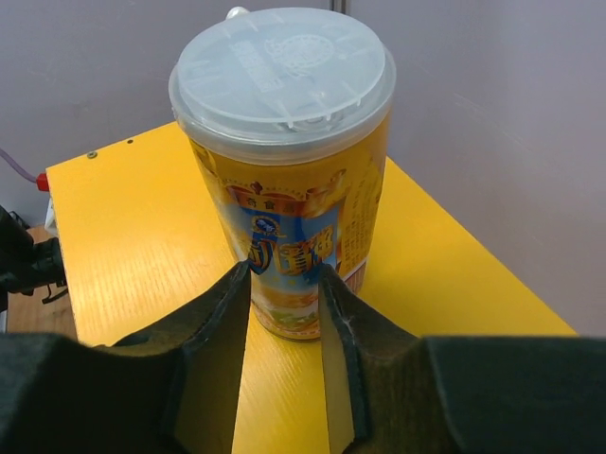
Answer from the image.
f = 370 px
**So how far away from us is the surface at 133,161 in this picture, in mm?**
295 millimetres

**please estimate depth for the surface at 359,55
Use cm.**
9.9 centimetres

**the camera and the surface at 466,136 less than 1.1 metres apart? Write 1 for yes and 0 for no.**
1

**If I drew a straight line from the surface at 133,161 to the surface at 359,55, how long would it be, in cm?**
24.8 centimetres

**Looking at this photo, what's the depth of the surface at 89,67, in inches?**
24.0 inches

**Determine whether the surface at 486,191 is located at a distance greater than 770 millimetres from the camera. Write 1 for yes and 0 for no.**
0

